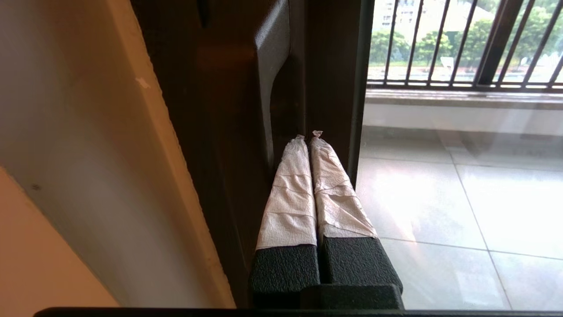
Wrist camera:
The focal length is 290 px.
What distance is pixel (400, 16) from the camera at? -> ~1611mm
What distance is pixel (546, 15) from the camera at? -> ~1478mm
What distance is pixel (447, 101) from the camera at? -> ~1725mm
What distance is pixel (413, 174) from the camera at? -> ~1649mm
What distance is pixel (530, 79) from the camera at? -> ~1661mm
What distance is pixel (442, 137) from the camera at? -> ~1841mm
